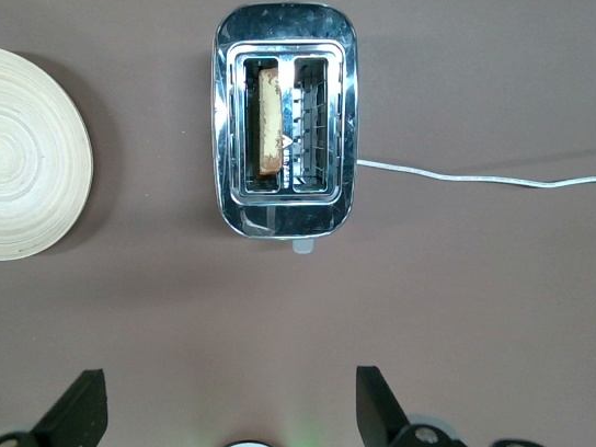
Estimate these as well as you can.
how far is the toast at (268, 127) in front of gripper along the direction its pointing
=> 29.3 cm
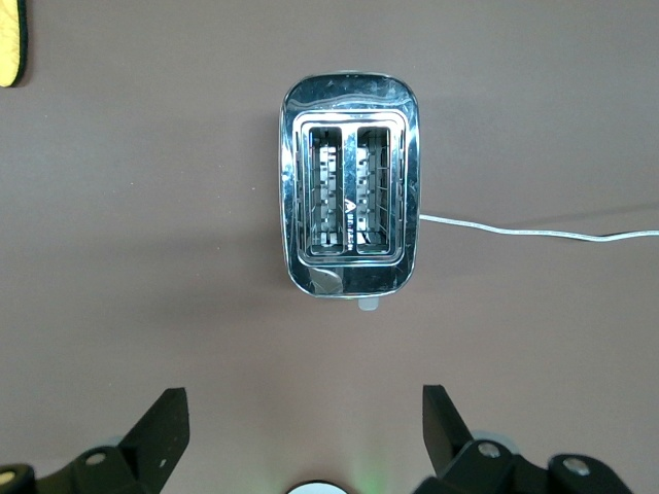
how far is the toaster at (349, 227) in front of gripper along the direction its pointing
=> 29.2 cm
